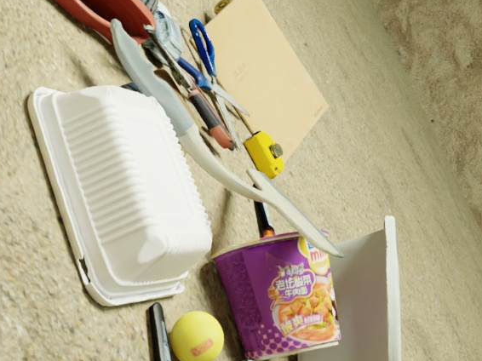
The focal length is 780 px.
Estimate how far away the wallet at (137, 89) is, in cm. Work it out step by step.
Opposite edges: (123, 83), (189, 154)
Real span across the view ≈ 9.2 cm
Span in pixels = √((189 - 123)² + (154 - 83)²) = 97 px
Depth = focal length · real span / span in pixels = 780 · 9.2 / 97 = 74.0 cm
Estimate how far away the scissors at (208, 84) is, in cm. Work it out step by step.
Opposite edges: (191, 19), (234, 150)
Real span across the view ≈ 16.5 cm
Span in pixels = √((234 - 191)² + (150 - 19)²) = 138 px
Depth = focal length · real span / span in pixels = 780 · 16.5 / 138 = 93.3 cm
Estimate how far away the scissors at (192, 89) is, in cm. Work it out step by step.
Opposite edges: (146, 26), (231, 149)
Real span across the view ≈ 15.1 cm
Span in pixels = √((231 - 146)² + (149 - 26)²) = 150 px
Depth = focal length · real span / span in pixels = 780 · 15.1 / 150 = 78.5 cm
